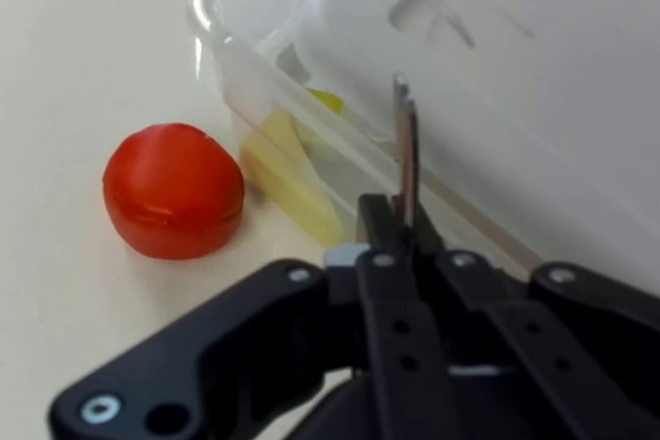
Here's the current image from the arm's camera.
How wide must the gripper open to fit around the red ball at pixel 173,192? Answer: Approximately 5.7 centimetres.
